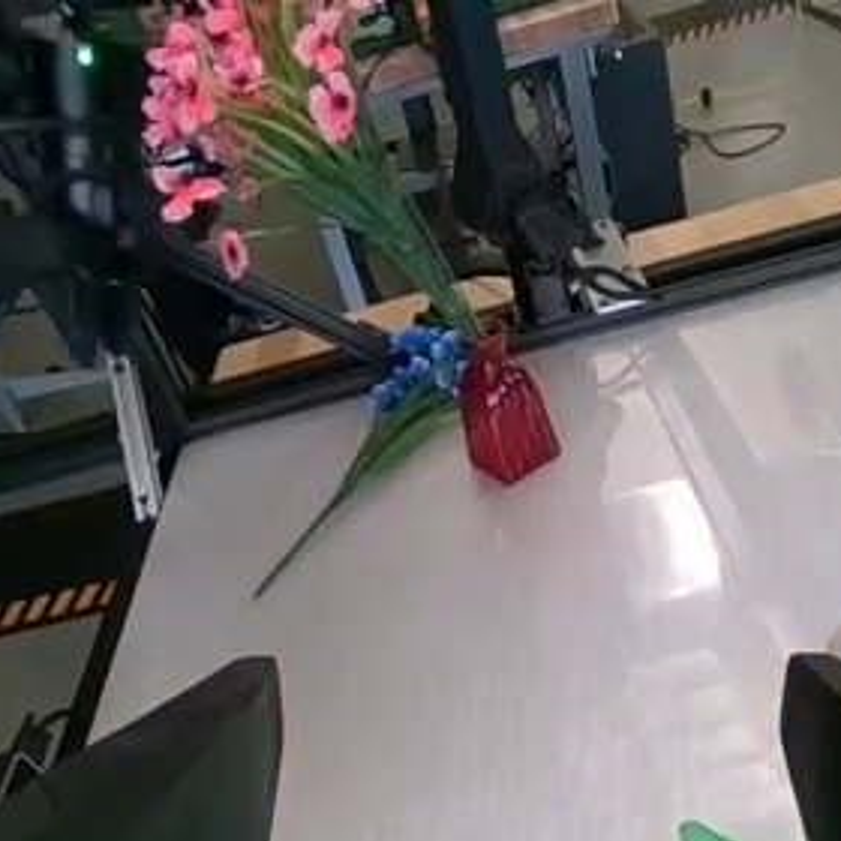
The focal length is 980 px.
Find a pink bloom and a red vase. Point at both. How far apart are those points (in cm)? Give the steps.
Pink bloom: at (328, 100), depth ≈ 52.4 cm
Red vase: at (503, 409), depth ≈ 69.0 cm
Offset in the image plane ≈ 17.8 cm
Depth offset = 69.0 − 52.4 = 16.6 cm
Total distance = √(offset in the image plane² + depth offset²) = √(17.8² + 16.6²) = 24.3 cm
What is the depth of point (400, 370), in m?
0.828
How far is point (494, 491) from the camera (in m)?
0.714
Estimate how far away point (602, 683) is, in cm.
54.5
